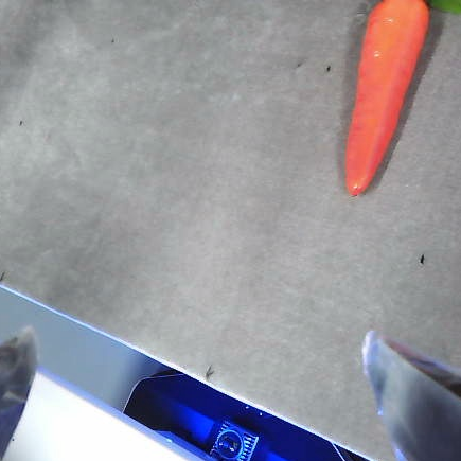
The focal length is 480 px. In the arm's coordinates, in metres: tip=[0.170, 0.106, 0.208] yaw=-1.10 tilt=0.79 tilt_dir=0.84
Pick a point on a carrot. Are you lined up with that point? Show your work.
Carrot: at (397, 21)
Spot straight below the gripper: (306, 393)
Gap right in the image ≈ 0.082 m
Gap up in the image ≈ 0.234 m
Image right, in the arm's axes = (cos(yaw), sin(yaw)) = (cos(-1.10), sin(-1.10)) = (0.454, -0.891)
Image up, in the arm's axes = (-sin(yaw), cos(yaw)) = (0.891, 0.454)
Move = gap right × image right + gap up × image up = 0.082 × (0.454, -0.891) + 0.234 × (0.891, 0.454) = (0.246, 0.033) m
Target = tip + move = (0.170, 0.106) + (0.246, 0.033) = (0.416, 0.139) m
Distance to move = √(0.246² + 0.033²) = 0.248 m
Lined up (within 0.02 m)? 0.248 ≥ 0.02, so no
